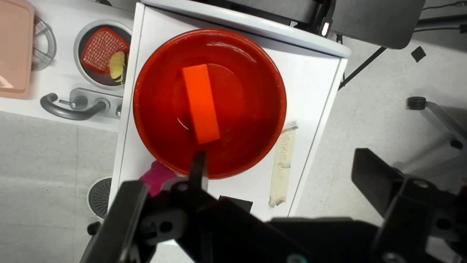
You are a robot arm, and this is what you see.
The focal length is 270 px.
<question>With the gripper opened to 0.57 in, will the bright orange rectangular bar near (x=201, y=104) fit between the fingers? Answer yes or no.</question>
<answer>No.</answer>
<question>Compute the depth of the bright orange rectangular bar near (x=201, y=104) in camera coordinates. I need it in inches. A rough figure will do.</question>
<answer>12</answer>
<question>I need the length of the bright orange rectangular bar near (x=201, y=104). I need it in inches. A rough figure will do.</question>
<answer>4</answer>
